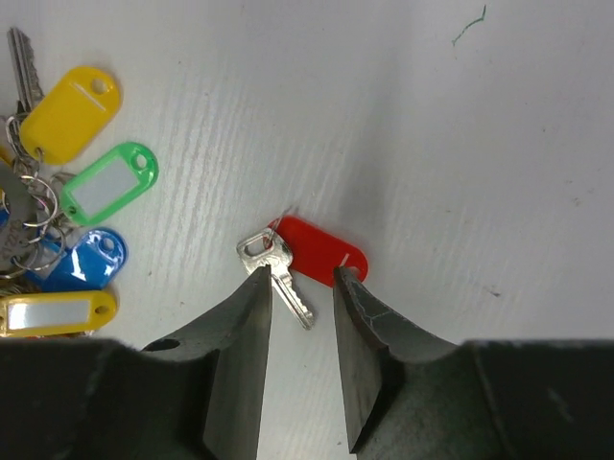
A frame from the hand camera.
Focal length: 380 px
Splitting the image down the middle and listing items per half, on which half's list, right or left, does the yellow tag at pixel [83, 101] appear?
Left.
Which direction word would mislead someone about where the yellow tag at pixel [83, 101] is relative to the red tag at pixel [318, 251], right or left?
Right.
